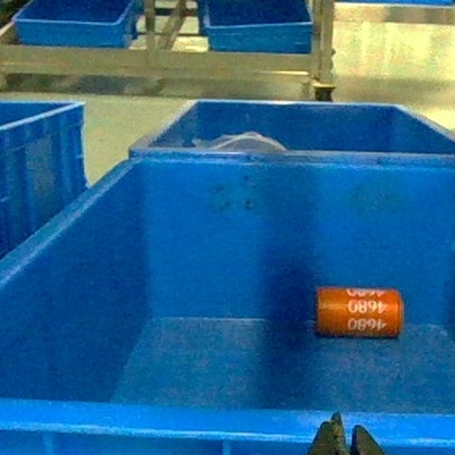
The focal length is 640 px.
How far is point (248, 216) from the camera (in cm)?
59.1
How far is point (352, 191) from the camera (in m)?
0.586
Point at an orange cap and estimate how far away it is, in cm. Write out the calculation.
Position in the image: (360, 313)
Edges: (315, 311), (402, 314)
Size in the image = sqrt((402 - 315)^2 + (314 - 311)^2) = 87 px
Actual size ≈ 7.9 cm
Depth = focal length * actual size / size in the image = 640 * 7.9 / 87 = 58.1 cm
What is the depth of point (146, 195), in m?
0.585
